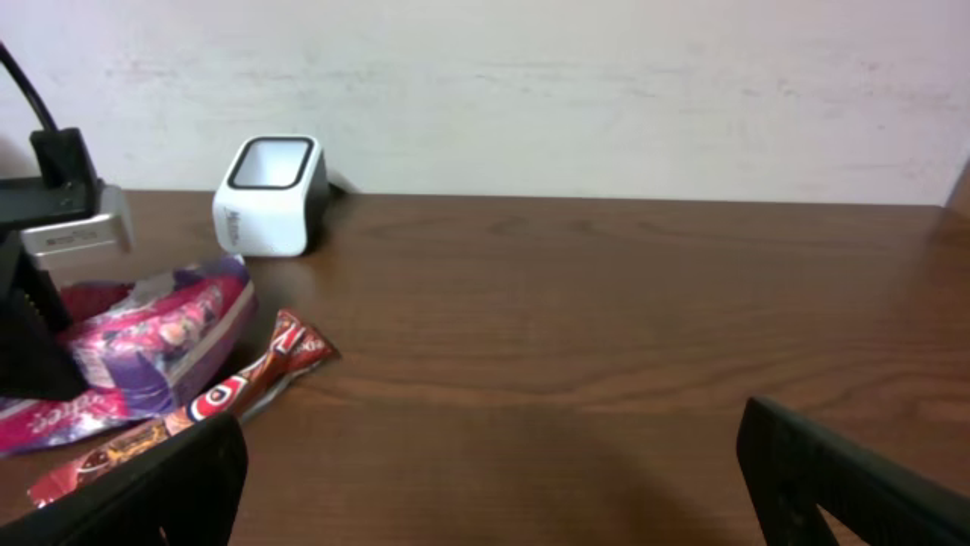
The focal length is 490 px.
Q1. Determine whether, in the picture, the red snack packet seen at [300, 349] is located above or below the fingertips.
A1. above

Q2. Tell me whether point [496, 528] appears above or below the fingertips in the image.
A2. below

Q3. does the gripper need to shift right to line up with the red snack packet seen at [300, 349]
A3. nope

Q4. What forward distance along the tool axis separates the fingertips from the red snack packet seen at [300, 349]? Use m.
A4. 0.208 meters

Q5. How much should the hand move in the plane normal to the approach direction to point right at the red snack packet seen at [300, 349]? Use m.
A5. left 0.123 meters, down 0.116 meters

